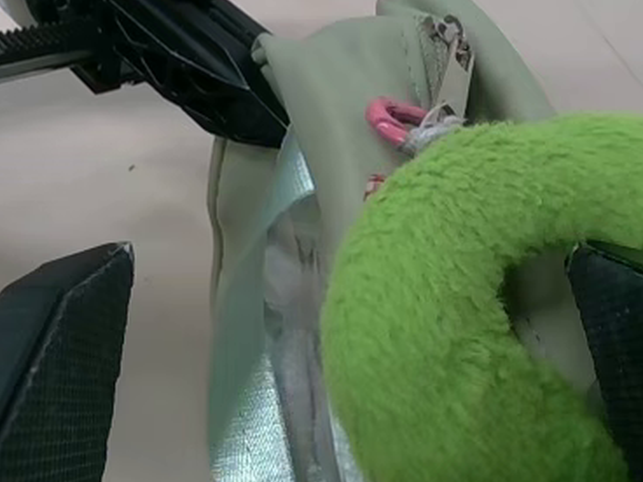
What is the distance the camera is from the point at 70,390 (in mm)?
75

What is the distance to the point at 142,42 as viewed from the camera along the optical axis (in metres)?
0.19

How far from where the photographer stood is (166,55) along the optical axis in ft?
0.60

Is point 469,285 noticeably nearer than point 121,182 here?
Yes

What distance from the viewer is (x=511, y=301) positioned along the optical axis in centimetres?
10.6

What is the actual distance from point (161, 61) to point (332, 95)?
8.0 cm

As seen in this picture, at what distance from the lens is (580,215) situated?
10.1 centimetres

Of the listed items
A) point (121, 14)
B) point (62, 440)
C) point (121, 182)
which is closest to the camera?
point (62, 440)

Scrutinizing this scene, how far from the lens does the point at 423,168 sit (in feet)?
0.33

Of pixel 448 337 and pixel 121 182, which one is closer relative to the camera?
pixel 448 337

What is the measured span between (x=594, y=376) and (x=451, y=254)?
0.03 metres

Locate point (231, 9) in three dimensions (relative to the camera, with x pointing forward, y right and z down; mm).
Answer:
(191, -25, -66)

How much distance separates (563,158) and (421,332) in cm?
3.4

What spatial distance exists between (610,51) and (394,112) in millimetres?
313

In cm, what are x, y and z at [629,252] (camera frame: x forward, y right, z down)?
(9.6, 4.2, 0.1)

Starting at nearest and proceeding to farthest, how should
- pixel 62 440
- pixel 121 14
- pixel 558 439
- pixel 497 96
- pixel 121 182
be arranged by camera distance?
pixel 62 440, pixel 558 439, pixel 497 96, pixel 121 14, pixel 121 182

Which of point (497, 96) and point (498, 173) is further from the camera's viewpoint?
point (497, 96)

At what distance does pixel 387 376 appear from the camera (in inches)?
3.52

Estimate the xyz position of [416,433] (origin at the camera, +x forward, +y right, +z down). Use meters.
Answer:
(0.089, 0.012, 0.024)

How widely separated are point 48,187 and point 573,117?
27.1 cm

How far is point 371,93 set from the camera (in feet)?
0.43

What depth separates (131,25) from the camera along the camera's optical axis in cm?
18.7

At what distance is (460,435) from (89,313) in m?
0.05
